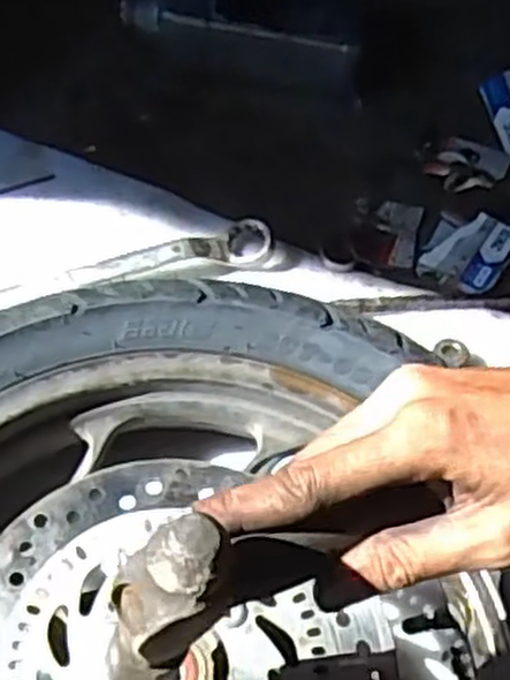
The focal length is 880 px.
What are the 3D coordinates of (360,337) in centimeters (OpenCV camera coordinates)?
(6.2, -0.1, 52.6)

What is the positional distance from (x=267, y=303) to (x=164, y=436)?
0.363ft

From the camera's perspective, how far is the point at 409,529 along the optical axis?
325 mm

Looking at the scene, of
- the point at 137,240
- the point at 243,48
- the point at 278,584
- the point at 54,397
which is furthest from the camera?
the point at 243,48

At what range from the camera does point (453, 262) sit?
68.9cm

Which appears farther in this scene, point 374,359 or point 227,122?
point 227,122

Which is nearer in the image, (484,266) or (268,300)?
(268,300)

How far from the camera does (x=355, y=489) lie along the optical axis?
30.5cm

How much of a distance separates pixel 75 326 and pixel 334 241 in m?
0.25

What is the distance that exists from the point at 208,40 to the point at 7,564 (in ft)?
1.62

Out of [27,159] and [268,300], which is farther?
[27,159]

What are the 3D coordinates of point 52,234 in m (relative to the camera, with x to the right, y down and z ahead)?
(-0.154, -0.080, 0.667)

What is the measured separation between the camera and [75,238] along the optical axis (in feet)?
2.18

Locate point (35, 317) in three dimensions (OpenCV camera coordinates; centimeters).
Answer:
(-13.2, -1.3, 52.3)

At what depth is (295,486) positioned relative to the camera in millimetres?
303

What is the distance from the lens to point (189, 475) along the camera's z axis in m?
0.47

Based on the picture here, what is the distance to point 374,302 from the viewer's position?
26.07 inches

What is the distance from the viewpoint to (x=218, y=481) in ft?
1.54

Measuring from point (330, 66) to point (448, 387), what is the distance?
49.1 centimetres

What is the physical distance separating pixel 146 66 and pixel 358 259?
0.26 meters

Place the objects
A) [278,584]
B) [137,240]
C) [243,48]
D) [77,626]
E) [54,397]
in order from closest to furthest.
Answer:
[278,584], [77,626], [54,397], [137,240], [243,48]

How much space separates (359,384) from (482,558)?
0.21 m

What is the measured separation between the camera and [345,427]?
0.34m
